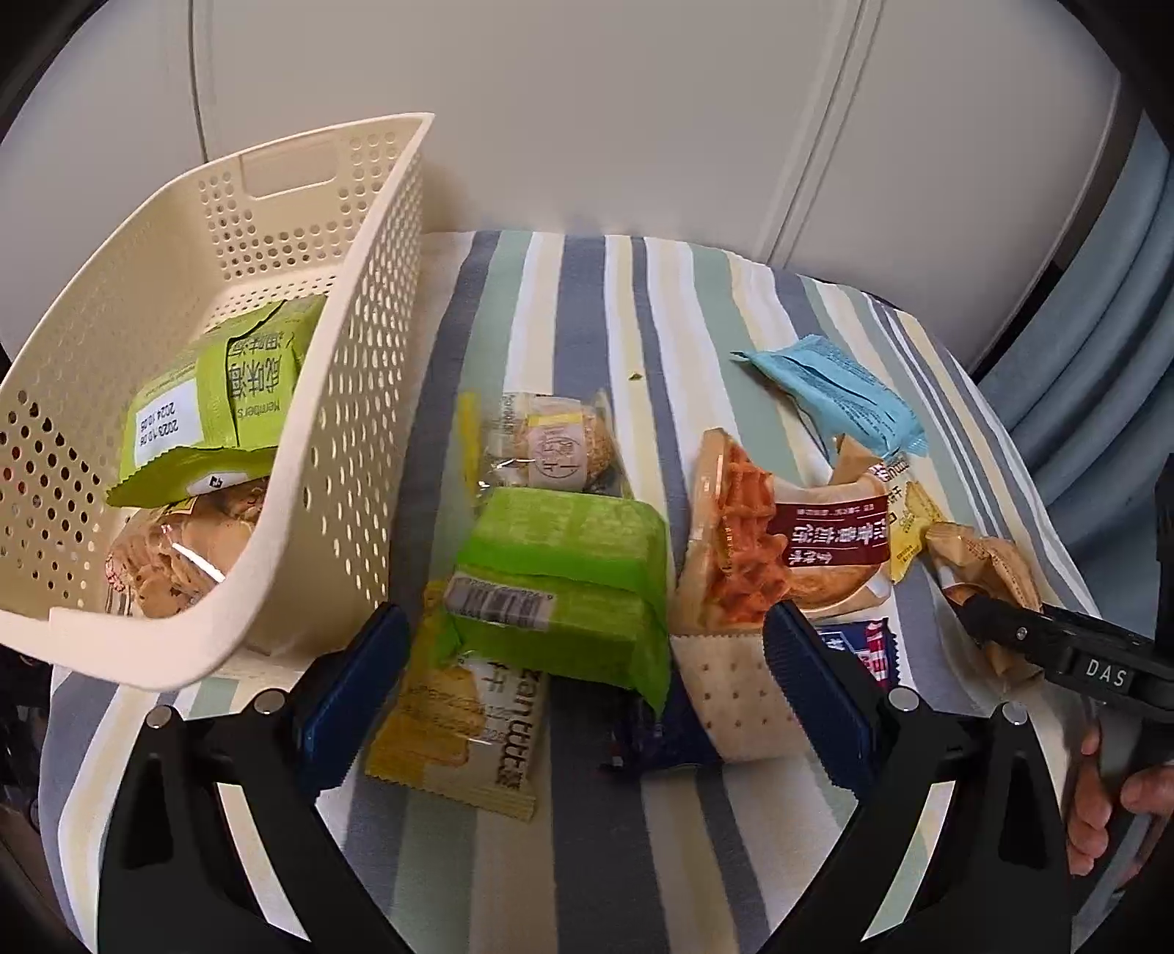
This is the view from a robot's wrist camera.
will need to grip the green packet near (560, 581), how wide is it
The estimated width of the green packet near (560, 581) is 6.4 cm.
Which of these two is further from the camera: the green packet near (560, 581), the cream perforated basket near (320, 210)?
Measured from the camera, the farther of the green packet near (560, 581) and the cream perforated basket near (320, 210) is the cream perforated basket.
